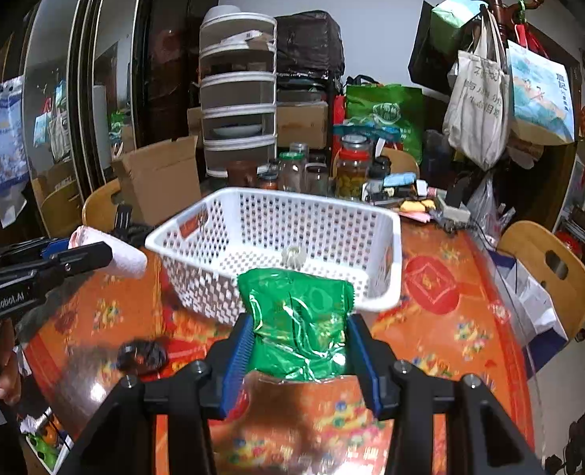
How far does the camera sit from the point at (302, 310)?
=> 123 millimetres
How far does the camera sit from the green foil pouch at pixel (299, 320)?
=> 120 millimetres
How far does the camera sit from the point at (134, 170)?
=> 482 millimetres
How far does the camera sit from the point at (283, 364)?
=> 108 millimetres
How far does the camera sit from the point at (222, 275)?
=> 232 millimetres
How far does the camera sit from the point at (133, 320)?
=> 317 millimetres
